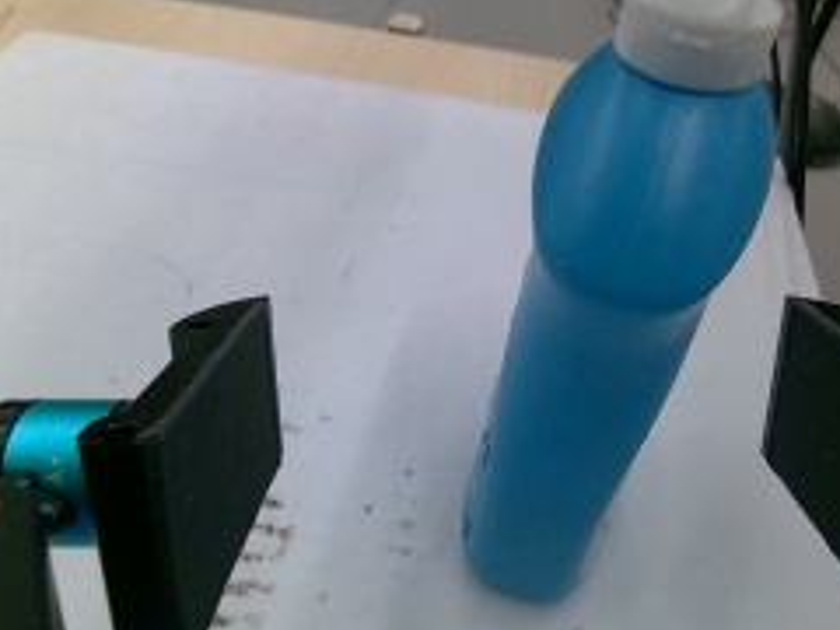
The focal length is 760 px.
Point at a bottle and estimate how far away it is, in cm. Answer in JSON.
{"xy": [610, 334], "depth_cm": 16.9}
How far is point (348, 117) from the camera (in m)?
0.46
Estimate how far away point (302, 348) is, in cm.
33.2
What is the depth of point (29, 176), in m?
0.39
